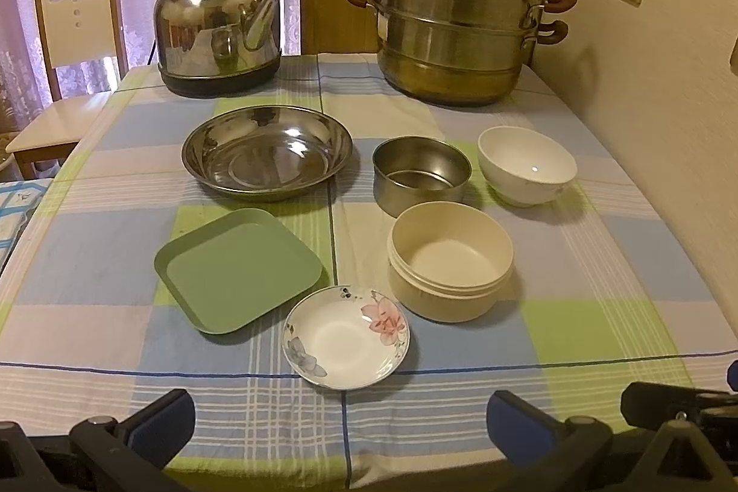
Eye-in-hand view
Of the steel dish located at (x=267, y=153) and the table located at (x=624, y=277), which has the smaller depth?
the table
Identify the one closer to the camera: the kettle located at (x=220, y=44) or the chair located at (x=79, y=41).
the kettle
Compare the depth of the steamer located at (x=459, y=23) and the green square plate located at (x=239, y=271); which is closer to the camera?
the green square plate
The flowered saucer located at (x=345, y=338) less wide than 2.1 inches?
no
